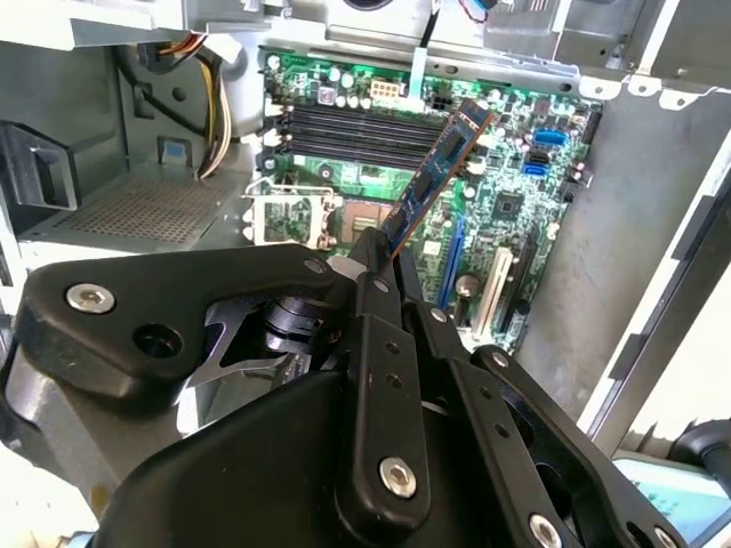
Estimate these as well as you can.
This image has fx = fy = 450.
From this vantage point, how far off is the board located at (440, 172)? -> 14.1 centimeters
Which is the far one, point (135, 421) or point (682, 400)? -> point (682, 400)
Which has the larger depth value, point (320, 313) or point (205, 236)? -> point (205, 236)
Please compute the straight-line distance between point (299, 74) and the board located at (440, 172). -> 21.8 centimeters
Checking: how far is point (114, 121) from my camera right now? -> 32.7 centimeters
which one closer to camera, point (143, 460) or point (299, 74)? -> point (143, 460)
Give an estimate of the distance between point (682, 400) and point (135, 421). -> 57.2 centimeters
